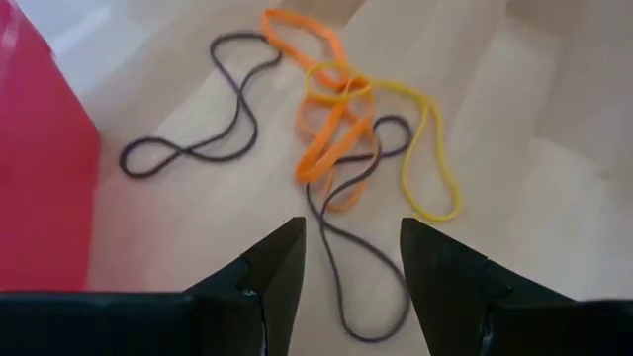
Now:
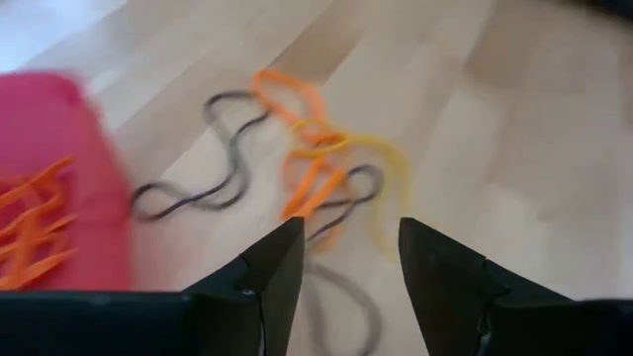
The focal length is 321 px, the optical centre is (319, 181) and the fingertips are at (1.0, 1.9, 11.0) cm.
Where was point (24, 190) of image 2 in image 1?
out of view
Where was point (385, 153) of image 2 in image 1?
[417, 100]
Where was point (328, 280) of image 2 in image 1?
[351, 242]
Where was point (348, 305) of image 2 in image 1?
[376, 266]
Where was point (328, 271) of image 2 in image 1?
[351, 234]
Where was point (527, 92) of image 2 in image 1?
[580, 35]
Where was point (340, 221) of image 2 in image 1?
[364, 177]
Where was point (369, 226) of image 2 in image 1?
[398, 183]
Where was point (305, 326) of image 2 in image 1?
[324, 293]
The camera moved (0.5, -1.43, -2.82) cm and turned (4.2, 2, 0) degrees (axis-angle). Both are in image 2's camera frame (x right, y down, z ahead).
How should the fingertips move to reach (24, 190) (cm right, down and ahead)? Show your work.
Same point in image 1: out of view, so can't triangulate
Depth ≈ 17.4 cm
Right of the camera ≈ -16.2 cm
Down from the camera ≈ 0.5 cm
From the fingertips = (right, down, depth) - fingertips = (-16.2, 0.5, 17.4) - (1.0, 1.9, 11.0) = (-17.2, -1.4, 6.4) cm
Would closing now pinch that exact spot? no
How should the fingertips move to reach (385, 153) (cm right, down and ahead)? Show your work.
Same point in image 1: (417, 100)
Lens distortion: small
With the camera's turn undone = (417, 100) rotated by (-4.2, -2, 0) degrees = (403, 125)
Disparity in y = 125 - 153 = -28 px
Pixels from centre = 125 - 181 = -56 px
Depth = (focal length * move down - pixels from centre * move ahead) / disparity = (321 * (-1.43) - (-56) * (-2.82)) / (-28) = (-459.03 - 157.92) / (-28) = -616.95 / (-28) = 22.0 cm
Right of the camera = (x - centre x) * depth / focal length = (385 - 319) * 22.0 / 321 = 4.5 cm
Down from the camera = (y - centre y) * depth / focal length = (153 - 181) * 22.0 / 321 = -1.9 cm
From the fingertips = (right, down, depth) - fingertips = (4.5, -1.9, 22.0) - (1.0, 1.9, 11.0) = (3.5, -3.8, 11.0) cm
Would closing now pinch that exact spot? no
